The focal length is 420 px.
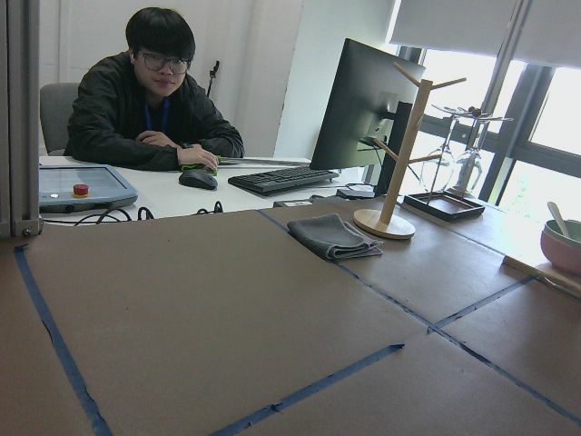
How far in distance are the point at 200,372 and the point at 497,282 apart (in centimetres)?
54.5

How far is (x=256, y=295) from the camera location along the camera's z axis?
1.705ft

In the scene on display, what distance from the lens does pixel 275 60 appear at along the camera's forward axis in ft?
7.547

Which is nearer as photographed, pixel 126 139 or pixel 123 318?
pixel 123 318

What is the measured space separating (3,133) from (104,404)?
1.089 feet

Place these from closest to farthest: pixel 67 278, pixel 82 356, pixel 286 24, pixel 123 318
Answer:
pixel 82 356 < pixel 123 318 < pixel 67 278 < pixel 286 24

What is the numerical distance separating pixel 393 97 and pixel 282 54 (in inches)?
48.80

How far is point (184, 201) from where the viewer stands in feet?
3.430

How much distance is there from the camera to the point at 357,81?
101.6cm

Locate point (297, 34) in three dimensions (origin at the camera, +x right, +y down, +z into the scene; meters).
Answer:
(0.035, -0.957, 2.173)

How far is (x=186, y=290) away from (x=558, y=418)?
420 mm

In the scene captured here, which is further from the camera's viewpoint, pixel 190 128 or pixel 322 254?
pixel 190 128

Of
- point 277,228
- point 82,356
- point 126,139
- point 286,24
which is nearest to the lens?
point 82,356

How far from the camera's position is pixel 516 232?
101.7 centimetres

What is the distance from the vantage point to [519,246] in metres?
0.916

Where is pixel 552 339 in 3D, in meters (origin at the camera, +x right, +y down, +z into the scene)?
(0.356, 0.162, 0.570)

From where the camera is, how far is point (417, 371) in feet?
1.470

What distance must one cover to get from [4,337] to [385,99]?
3.408 ft

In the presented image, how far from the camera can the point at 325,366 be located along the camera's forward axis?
42.4cm

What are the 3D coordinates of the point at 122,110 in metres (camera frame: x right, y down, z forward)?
(-0.522, -0.339, 1.305)

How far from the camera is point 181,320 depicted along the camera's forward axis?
44.6cm

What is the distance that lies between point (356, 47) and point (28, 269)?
0.794 meters

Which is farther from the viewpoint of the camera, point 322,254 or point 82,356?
point 322,254
